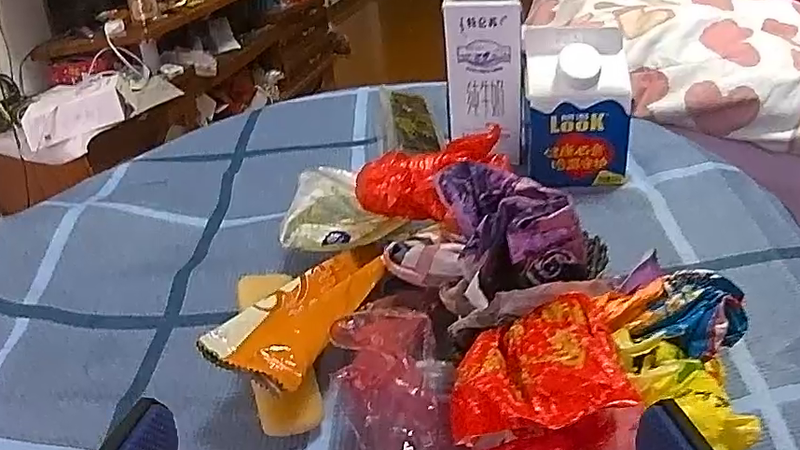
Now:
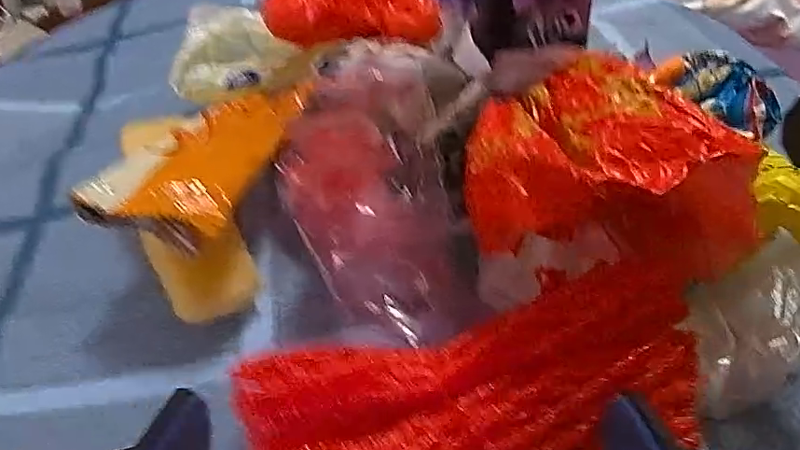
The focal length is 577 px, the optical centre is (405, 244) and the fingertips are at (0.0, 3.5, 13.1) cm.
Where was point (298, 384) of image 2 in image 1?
out of view
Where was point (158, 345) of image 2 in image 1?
[248, 445]
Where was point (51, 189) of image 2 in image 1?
[179, 301]
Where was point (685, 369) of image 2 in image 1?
out of view
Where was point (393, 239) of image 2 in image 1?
[411, 408]
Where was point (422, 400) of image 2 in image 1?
out of view
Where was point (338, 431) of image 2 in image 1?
out of view
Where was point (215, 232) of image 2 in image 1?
[293, 386]
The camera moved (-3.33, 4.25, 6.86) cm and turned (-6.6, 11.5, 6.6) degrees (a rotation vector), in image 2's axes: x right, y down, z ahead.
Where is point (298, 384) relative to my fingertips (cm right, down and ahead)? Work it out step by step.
Same point in image 1: out of view, so can't triangulate
Estimated depth ≈ 12.3 cm
Right of the camera ≈ -2.4 cm
Down from the camera ≈ 3.1 cm
From the fingertips = (right, down, depth) − fingertips = (-2.4, 3.1, 12.3) − (0.0, 3.5, 13.1) = (-2.4, -0.4, -0.8) cm
Between the fingers? maybe
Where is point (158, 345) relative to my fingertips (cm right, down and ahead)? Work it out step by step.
Same point in image 1: (248, 445)
Lens distortion: too large to triangulate
Estimated depth ≈ 17.3 cm
Right of the camera ≈ -8.0 cm
Down from the camera ≈ 3.3 cm
From the fingertips = (right, down, depth) − fingertips = (-8.0, 3.3, 17.3) − (0.0, 3.5, 13.1) = (-8.0, -0.2, 4.2) cm
Between the fingers? no
